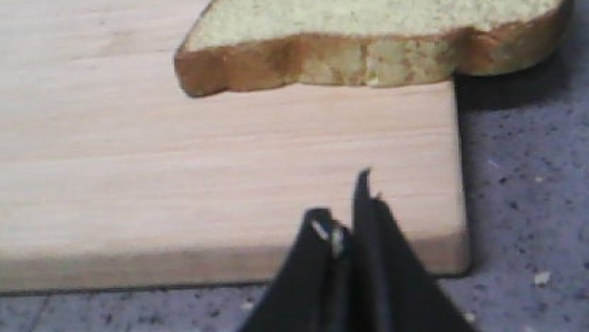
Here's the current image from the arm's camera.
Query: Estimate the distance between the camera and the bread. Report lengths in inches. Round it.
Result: 10
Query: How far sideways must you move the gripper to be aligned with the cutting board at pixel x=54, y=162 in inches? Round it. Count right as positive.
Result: -4
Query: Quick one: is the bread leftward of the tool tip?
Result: no
